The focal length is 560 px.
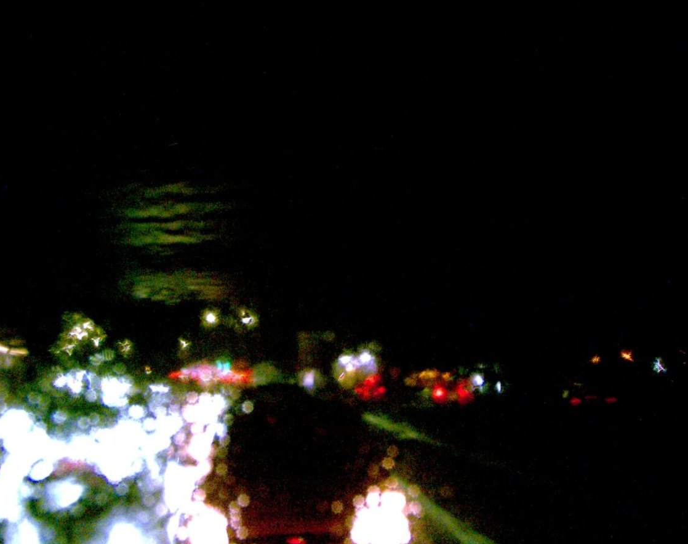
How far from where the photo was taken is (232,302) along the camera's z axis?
2279 centimetres

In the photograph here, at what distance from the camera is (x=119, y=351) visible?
7246 centimetres

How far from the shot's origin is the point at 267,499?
376cm

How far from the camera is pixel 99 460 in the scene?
299 inches

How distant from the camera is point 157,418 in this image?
10.6 metres

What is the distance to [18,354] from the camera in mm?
23423

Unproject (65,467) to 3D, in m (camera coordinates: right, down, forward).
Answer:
(-4.00, 2.73, 7.40)

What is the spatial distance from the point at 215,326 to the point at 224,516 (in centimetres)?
7737

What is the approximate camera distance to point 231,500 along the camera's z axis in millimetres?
3709

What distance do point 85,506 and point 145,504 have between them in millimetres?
850

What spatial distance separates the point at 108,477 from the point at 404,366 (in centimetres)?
6801

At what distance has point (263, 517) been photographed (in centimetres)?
346

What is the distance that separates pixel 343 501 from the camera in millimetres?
3760

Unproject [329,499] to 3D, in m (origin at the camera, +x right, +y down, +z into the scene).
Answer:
(-0.09, 1.63, 3.87)

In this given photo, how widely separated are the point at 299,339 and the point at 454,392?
1460 cm

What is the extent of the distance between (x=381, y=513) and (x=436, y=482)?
495cm

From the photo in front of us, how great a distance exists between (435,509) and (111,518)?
438 cm

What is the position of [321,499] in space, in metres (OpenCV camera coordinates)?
(-0.15, 1.63, 3.86)

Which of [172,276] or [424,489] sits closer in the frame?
[424,489]
